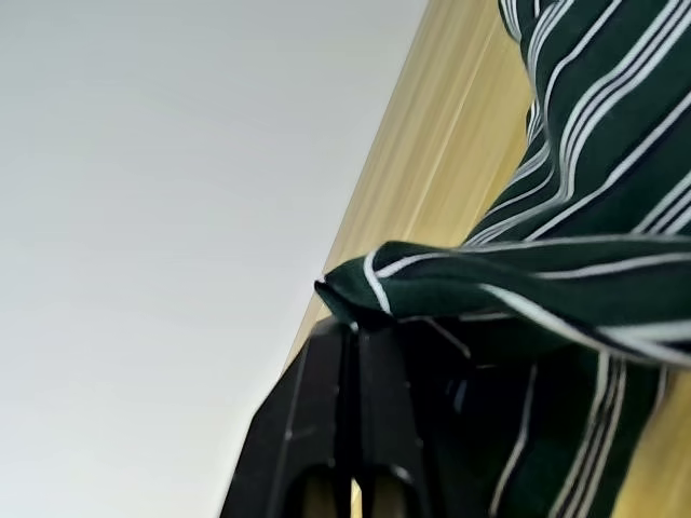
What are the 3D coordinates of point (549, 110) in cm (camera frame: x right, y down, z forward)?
(8.0, -6.8, 13.2)

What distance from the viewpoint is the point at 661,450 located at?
0.102 meters

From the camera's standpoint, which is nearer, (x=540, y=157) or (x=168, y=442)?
(x=540, y=157)

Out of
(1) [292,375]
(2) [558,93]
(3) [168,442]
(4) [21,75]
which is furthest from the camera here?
(3) [168,442]

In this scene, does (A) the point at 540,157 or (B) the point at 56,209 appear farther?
(B) the point at 56,209

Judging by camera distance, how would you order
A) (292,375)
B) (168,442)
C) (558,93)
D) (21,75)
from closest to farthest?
(292,375) < (558,93) < (21,75) < (168,442)

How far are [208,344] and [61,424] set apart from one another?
0.960ft

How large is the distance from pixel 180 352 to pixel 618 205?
702 millimetres

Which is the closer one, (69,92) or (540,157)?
(540,157)

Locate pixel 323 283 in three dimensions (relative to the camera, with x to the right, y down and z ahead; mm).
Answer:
(-7, 1, 90)

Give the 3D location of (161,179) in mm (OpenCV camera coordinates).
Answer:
(-334, -178, 581)

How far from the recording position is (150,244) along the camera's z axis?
59.2 cm

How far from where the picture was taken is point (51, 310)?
560 mm

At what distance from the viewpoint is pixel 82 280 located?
0.568 metres

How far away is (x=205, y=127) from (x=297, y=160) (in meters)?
0.168

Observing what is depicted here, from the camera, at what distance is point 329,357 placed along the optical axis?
0.068 meters

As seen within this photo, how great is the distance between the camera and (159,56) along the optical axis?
546mm

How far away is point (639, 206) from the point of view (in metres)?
0.097

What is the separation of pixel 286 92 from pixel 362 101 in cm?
14.6

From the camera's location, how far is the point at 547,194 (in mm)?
130

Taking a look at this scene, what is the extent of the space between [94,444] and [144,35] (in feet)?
2.410

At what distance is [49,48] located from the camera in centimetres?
50.5

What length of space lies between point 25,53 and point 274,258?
0.504 m
